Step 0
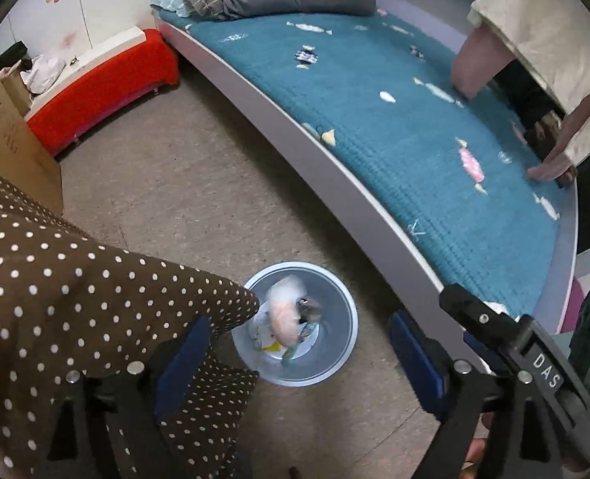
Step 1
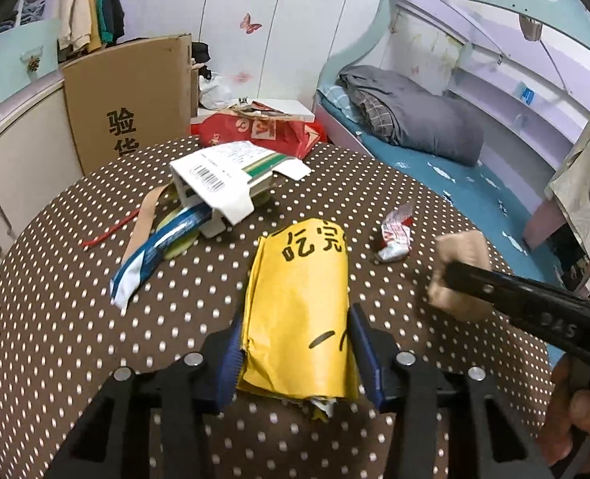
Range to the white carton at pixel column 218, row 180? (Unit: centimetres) Maybe 14.9 cm.
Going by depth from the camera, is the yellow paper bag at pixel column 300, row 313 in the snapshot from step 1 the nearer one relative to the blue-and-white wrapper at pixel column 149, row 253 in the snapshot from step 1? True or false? true
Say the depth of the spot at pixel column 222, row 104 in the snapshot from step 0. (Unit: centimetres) 102.2 cm from the camera.
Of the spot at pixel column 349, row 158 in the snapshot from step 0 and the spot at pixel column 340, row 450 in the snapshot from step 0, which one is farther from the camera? The spot at pixel column 340, row 450 in the snapshot from step 0 is more distant.
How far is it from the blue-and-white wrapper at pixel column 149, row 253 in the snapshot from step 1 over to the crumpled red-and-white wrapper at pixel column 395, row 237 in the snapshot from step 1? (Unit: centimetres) Looks like 17.7 cm.
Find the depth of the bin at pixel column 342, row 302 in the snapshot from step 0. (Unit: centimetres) The camera is 51.1 cm from the bin at pixel column 342, row 302 in the snapshot from step 0.
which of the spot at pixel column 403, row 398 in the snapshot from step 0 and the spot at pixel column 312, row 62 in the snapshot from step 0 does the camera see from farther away Looks like the spot at pixel column 403, row 398 in the snapshot from step 0.
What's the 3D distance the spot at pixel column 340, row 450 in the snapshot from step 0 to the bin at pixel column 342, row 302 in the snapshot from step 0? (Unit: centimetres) That's roughly 54.7 cm.
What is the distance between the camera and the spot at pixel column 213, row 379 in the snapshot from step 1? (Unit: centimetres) Somewhere near 6.8 cm.
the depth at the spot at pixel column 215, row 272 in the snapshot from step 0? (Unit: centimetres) Estimated at 74.5 cm.
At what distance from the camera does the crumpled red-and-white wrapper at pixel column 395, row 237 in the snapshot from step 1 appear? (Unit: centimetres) Estimated at 18.4 cm.
